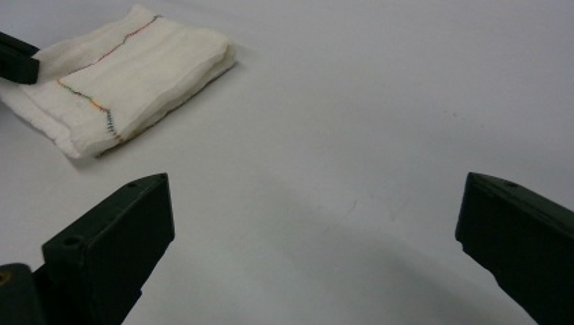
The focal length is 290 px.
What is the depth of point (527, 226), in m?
0.068
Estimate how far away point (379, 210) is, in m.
0.142
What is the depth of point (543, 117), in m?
0.157
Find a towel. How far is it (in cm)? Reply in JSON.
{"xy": [122, 75], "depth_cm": 22.5}
